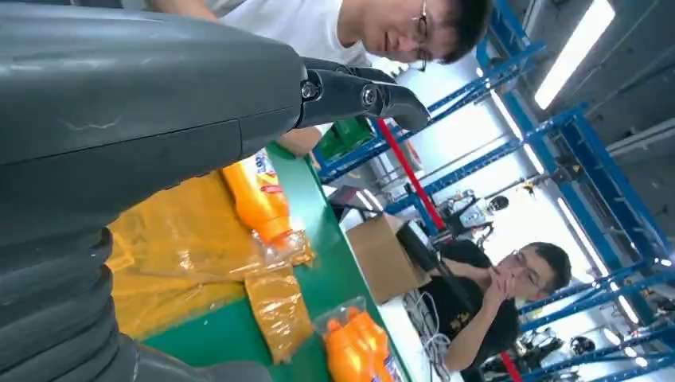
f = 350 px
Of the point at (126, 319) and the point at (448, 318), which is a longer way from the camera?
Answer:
point at (448, 318)
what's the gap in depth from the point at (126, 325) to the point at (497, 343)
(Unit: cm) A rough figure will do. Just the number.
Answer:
89
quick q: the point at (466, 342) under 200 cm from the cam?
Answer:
Yes
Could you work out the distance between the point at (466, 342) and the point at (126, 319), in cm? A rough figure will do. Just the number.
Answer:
100
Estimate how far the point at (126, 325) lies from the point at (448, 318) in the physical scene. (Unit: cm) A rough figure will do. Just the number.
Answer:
106
